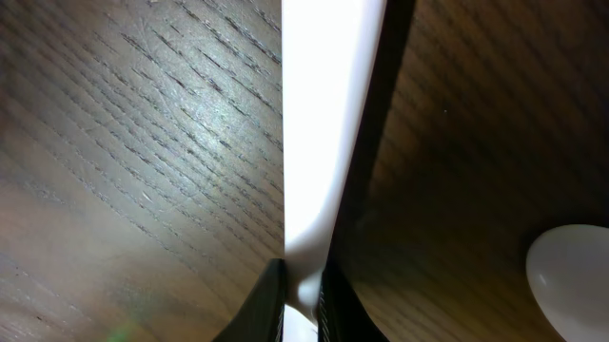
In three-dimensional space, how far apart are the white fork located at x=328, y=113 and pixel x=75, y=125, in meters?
0.079m

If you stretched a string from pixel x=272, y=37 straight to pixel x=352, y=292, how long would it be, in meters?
0.063m

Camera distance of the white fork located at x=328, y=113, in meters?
0.075m

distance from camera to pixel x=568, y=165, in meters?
0.069m

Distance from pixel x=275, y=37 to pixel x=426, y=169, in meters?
0.048m

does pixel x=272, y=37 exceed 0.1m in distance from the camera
no

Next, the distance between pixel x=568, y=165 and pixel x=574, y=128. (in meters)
0.009m

